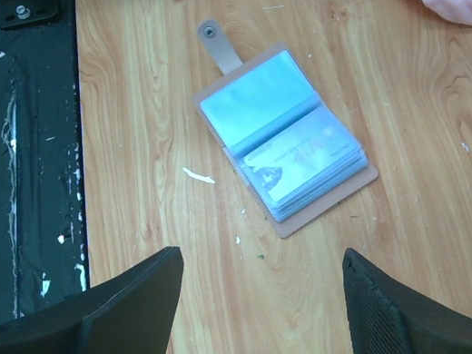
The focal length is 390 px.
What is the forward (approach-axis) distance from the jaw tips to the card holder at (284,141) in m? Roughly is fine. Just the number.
0.19
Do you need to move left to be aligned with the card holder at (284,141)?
nope
